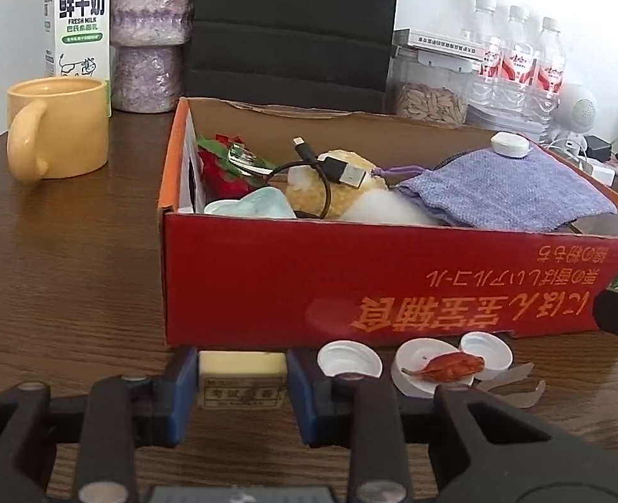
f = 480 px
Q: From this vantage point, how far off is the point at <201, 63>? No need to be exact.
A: 564mm
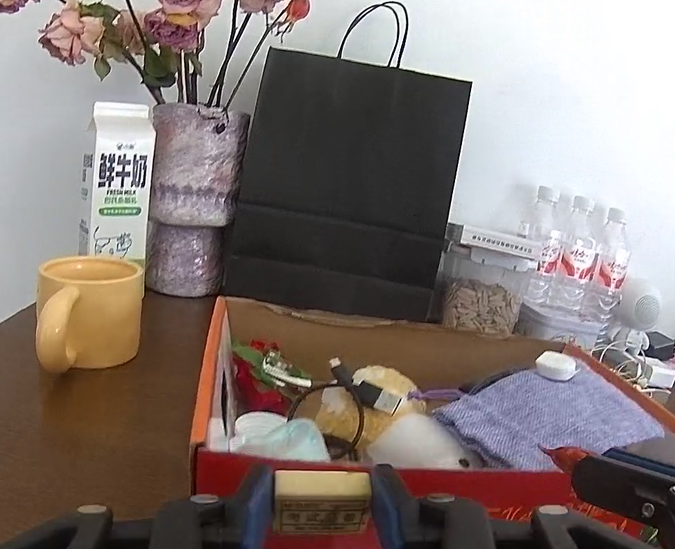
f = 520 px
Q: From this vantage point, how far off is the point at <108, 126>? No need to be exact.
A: 536mm
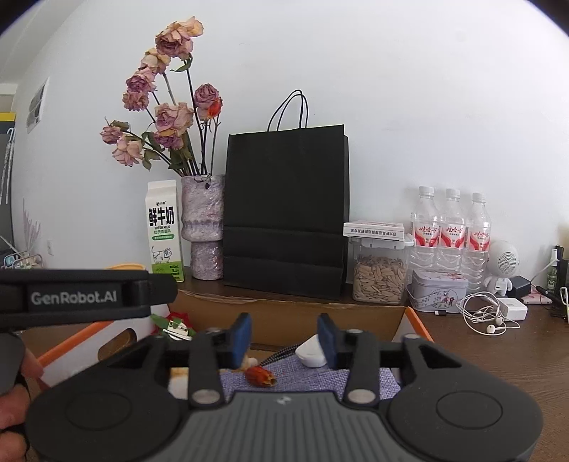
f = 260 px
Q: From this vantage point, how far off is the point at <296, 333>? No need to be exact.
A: 315mm
